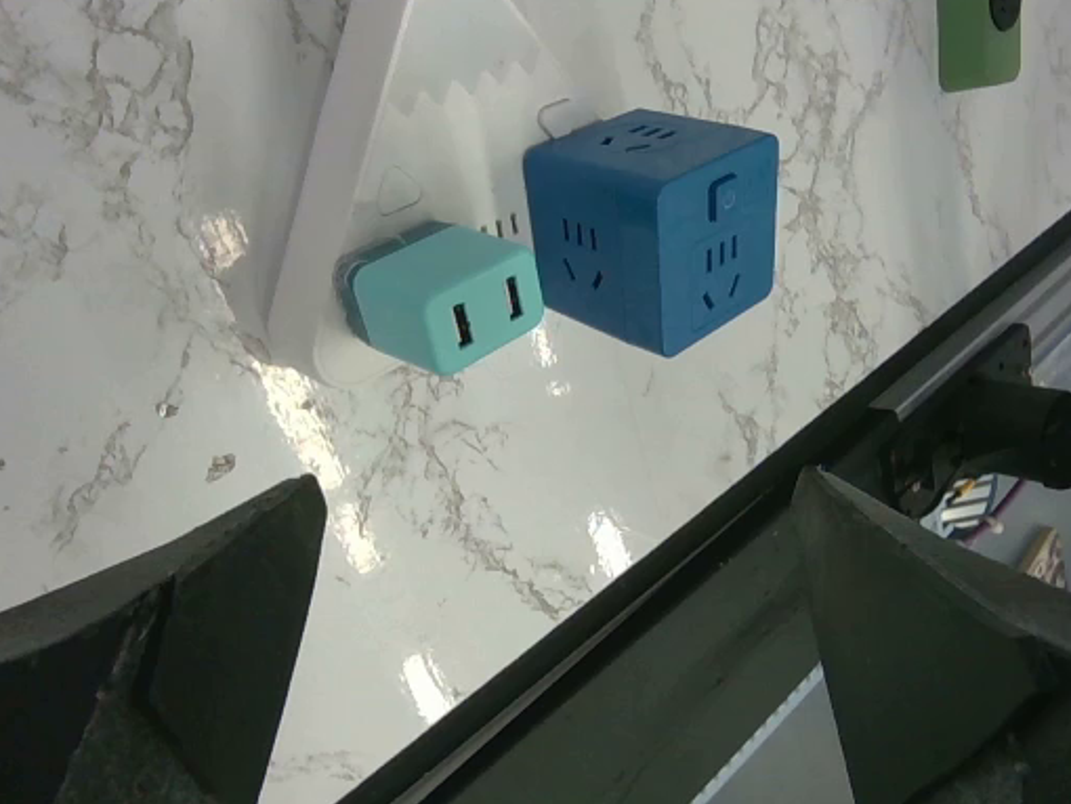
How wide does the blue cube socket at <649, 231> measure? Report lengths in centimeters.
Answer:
~8.1 centimeters
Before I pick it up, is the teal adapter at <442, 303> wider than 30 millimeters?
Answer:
yes
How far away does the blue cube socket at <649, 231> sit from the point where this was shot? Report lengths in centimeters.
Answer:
~24.0 centimeters
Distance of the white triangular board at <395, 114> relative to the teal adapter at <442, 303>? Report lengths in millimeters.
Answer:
~64 millimeters
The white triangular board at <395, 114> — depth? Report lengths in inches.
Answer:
~9.2 inches
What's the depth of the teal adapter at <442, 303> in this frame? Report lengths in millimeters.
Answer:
~210 millimeters
